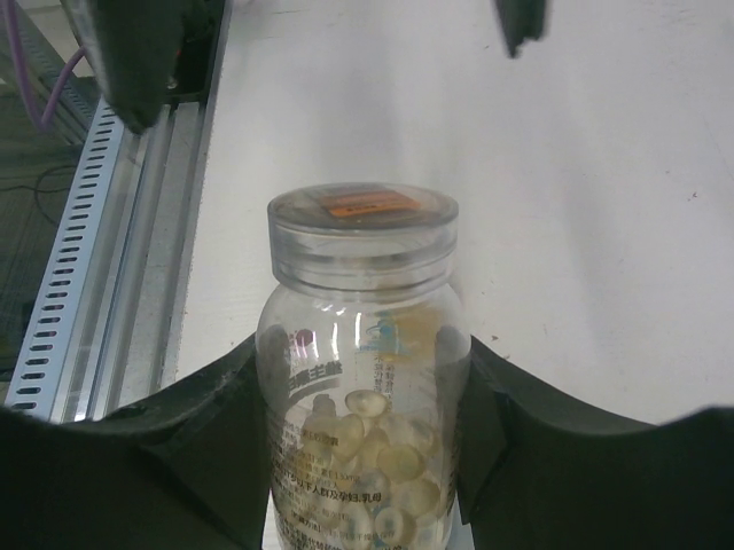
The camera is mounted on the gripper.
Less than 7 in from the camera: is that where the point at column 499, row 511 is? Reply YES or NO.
YES

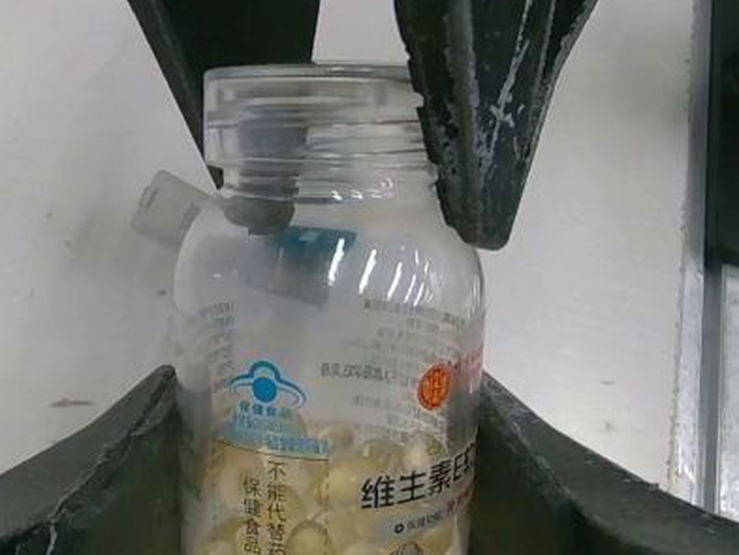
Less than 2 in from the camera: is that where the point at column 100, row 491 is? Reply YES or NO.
NO

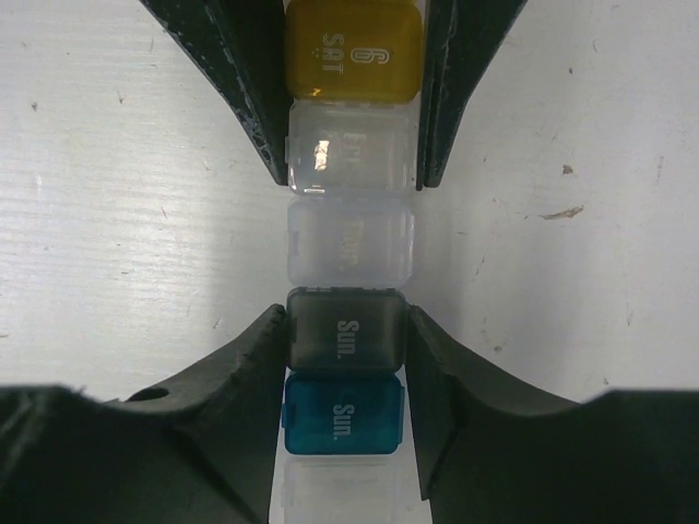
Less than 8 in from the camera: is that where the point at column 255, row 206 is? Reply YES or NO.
YES

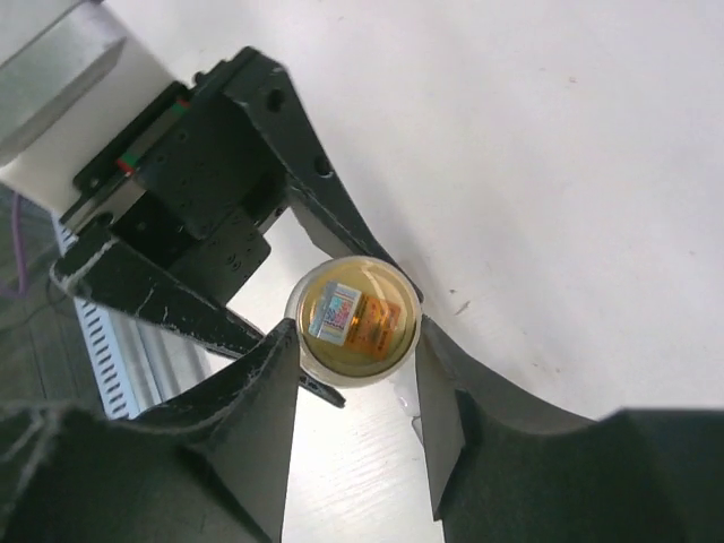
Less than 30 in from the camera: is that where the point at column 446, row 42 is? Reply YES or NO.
YES

